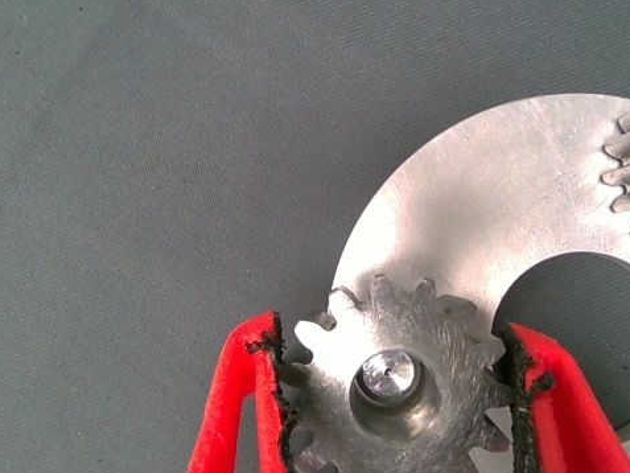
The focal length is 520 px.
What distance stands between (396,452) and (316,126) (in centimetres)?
9.1

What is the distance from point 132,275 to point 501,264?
0.331ft

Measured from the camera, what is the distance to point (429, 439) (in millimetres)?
86

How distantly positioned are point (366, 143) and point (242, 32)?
0.161 ft

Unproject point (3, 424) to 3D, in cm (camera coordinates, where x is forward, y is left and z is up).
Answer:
(14.8, 8.6, -5.2)

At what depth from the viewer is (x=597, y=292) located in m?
0.137

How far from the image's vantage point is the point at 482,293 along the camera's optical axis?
0.133m

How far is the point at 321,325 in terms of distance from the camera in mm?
89

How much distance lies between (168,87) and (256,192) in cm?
4.0

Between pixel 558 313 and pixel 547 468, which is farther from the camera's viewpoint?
pixel 558 313

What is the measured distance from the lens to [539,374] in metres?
0.079

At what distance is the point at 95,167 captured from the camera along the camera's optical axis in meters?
0.150

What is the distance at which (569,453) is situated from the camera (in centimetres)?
7.2

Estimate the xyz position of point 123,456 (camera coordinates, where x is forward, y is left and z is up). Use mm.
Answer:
(145, 52, -60)

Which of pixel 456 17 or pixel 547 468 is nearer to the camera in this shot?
pixel 547 468

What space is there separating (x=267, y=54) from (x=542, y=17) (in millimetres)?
81

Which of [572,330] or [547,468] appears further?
[572,330]

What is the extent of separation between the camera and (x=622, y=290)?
0.137 meters

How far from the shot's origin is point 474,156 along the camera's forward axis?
0.442ft

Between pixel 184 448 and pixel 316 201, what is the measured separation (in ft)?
0.251

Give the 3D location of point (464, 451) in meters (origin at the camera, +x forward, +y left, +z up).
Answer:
(0.086, -0.025, -0.036)
